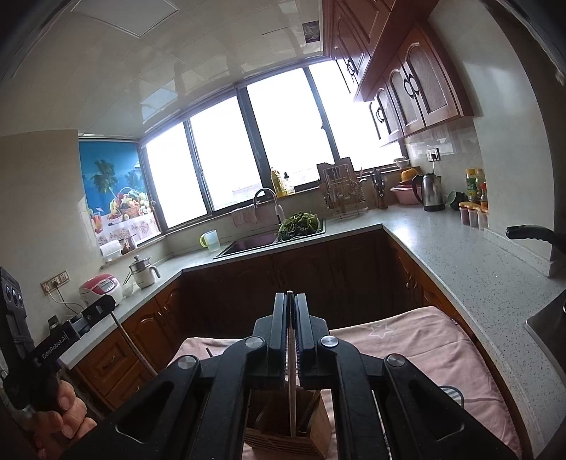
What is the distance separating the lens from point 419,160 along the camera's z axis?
1.43m

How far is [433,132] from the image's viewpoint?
1062 mm

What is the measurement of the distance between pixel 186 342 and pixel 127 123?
7.170ft

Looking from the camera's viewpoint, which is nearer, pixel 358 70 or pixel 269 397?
pixel 269 397

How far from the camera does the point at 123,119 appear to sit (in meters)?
1.38

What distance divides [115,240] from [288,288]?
4.969 feet

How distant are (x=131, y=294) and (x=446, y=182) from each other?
2237 mm

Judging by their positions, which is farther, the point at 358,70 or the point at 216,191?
the point at 216,191

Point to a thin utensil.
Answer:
(292, 389)

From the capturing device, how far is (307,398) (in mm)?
236

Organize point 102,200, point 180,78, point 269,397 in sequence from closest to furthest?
point 269,397, point 180,78, point 102,200

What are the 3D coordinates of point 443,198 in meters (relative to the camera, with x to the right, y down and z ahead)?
(0.943, -0.269, 1.057)

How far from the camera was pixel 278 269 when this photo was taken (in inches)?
53.56

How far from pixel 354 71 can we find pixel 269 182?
1216 millimetres

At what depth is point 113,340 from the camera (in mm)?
777

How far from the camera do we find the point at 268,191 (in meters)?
1.81

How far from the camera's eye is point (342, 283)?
4.334 ft

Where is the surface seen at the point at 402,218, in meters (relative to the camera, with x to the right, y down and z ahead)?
(0.658, -0.138, 1.122)
